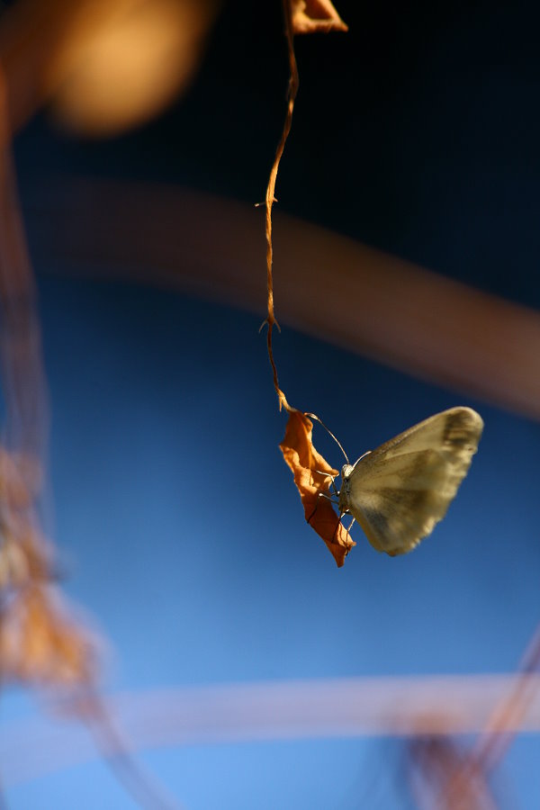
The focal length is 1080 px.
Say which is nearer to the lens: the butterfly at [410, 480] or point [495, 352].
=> The butterfly at [410, 480]
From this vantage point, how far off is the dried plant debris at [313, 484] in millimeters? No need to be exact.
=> 143mm
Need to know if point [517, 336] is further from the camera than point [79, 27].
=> No
